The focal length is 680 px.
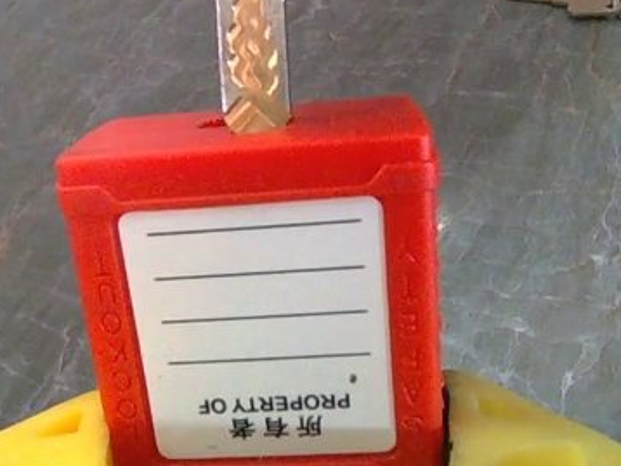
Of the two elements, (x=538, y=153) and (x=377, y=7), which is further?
(x=377, y=7)

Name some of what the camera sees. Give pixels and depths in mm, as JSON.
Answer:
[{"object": "loose key", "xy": [583, 0], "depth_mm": 294}, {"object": "silver key", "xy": [252, 12], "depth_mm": 71}, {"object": "red padlock", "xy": [252, 309], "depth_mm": 72}]

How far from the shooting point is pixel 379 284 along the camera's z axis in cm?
7.1

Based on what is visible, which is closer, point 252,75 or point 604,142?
point 252,75

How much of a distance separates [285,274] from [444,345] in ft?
0.549

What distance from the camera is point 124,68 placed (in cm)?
37.2

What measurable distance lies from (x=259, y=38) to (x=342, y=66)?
25.6cm

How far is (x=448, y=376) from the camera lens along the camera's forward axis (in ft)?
0.309

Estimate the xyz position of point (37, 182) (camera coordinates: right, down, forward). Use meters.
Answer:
(-0.138, -0.025, 0.338)

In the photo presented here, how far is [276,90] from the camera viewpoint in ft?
0.238

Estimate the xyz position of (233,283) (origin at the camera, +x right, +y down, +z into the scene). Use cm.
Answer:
(-0.8, 0.5, 7.1)

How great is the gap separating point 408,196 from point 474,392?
0.033 meters

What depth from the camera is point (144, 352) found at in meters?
0.074

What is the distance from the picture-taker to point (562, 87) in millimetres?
274

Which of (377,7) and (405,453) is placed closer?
(405,453)

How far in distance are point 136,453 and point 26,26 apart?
0.426 meters

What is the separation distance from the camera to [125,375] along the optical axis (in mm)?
75

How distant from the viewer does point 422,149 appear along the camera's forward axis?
0.221ft
